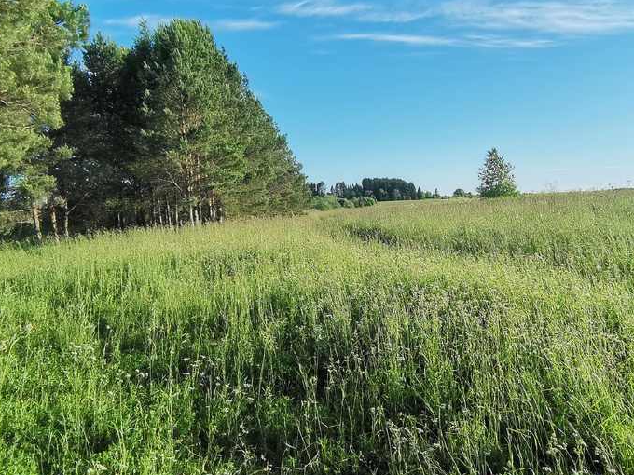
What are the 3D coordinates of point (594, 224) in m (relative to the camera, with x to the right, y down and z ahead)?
(6.23, -0.28, 8.31)

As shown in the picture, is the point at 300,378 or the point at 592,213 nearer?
the point at 300,378

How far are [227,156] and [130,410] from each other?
61.1 feet

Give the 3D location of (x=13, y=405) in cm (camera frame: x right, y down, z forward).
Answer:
(-238, 136, 362)

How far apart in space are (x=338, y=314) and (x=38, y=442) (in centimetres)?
267

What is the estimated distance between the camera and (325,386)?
3.66 m

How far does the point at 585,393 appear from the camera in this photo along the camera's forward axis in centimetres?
253

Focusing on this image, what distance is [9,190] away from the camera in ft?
62.2

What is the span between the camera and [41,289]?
7244 millimetres

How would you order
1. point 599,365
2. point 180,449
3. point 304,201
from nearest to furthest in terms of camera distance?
point 599,365, point 180,449, point 304,201

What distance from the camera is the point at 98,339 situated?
5.21 m

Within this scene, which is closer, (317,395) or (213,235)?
(317,395)

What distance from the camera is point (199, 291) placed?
20.1ft

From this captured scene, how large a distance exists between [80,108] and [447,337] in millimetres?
22571

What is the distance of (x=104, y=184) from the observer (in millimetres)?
22876

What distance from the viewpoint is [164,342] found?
16.2ft

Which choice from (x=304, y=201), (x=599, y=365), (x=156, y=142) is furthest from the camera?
(x=304, y=201)

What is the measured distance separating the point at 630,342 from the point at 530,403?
1.26m

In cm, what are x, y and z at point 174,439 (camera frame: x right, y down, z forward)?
(-108, 161, 341)

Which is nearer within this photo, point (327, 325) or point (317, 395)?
point (317, 395)

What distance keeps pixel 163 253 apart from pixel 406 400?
7.10 m

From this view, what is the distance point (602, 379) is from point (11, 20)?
26.0 ft

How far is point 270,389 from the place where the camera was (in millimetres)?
3752
